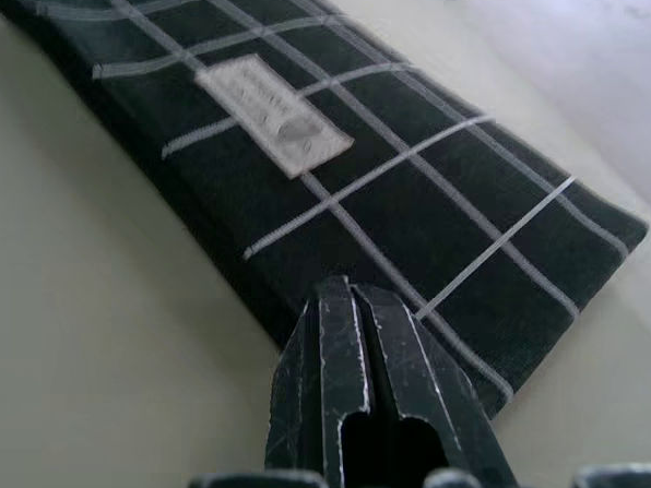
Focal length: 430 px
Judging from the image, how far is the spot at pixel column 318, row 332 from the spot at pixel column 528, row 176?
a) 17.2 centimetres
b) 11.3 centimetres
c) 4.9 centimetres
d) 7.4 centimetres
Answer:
b
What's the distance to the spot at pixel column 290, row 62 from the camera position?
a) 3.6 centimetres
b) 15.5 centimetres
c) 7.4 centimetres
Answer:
b
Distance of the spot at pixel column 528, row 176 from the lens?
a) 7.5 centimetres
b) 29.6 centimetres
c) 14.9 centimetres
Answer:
c
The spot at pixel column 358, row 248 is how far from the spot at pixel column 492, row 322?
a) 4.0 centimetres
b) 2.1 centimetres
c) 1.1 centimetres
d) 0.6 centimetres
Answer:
a
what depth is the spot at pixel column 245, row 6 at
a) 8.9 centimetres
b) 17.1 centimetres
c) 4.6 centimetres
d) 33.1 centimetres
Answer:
b
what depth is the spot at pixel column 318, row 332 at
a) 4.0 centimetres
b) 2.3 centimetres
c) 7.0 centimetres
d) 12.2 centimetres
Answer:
c
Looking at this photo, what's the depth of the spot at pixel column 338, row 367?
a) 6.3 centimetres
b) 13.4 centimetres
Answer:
a
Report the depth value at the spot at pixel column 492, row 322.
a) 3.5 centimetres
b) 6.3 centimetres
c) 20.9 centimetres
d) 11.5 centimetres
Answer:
d
